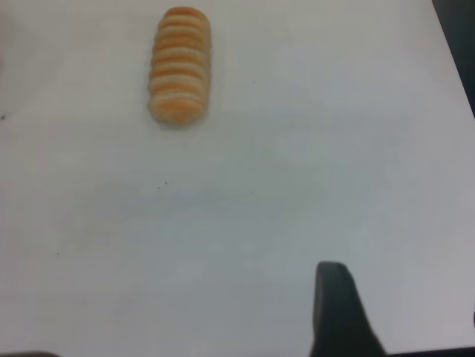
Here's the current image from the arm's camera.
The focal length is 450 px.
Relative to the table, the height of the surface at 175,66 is 4.7 centimeters.
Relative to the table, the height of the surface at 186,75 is 4.7 centimeters.
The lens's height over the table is 42.3 centimeters.
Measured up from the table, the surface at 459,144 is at 0.0 centimeters.
